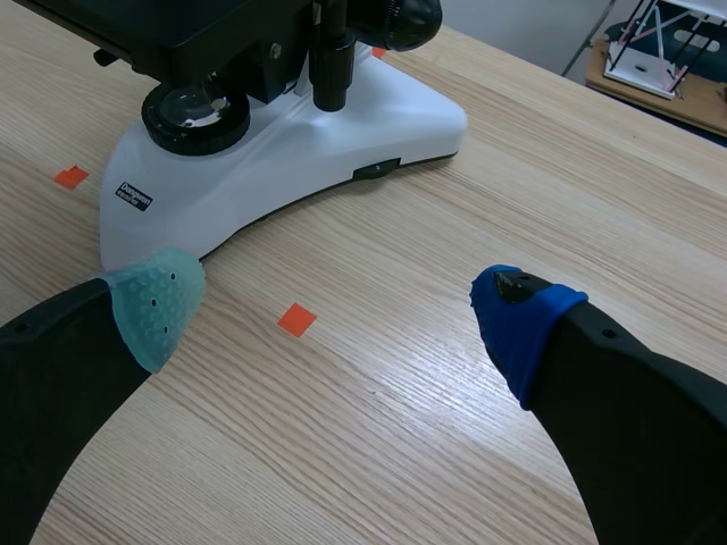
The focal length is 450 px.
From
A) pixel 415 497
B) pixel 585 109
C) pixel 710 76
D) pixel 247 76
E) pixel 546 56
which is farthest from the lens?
pixel 546 56

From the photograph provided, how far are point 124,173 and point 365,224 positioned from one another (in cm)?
17.0

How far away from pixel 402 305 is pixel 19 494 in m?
0.256

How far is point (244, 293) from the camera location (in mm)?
308

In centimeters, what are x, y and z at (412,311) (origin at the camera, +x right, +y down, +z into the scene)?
(3.0, 2.9, 31.6)

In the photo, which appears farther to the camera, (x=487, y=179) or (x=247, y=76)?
(x=487, y=179)

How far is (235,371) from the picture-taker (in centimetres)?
28.0

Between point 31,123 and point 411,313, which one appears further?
point 31,123

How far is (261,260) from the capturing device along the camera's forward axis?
0.323m

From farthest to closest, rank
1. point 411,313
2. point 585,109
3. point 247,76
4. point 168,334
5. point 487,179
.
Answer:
point 585,109 > point 487,179 > point 411,313 > point 247,76 > point 168,334

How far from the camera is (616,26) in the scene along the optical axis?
42.35 inches

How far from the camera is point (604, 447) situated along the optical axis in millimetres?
82

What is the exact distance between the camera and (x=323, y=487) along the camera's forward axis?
252mm

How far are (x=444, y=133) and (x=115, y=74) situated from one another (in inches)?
12.06

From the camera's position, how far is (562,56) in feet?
4.585

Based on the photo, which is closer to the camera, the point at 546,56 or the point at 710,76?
the point at 710,76

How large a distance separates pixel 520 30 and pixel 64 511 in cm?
147.3

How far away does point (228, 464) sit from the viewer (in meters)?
0.252

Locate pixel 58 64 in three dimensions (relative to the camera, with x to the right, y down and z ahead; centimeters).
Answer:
(-28.7, -19.0, 40.3)

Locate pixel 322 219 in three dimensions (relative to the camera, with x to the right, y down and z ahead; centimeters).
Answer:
(-3.8, -3.9, 34.8)

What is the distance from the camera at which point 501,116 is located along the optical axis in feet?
1.445

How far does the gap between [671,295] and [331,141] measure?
29.4 centimetres

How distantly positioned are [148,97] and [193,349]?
0.526 feet
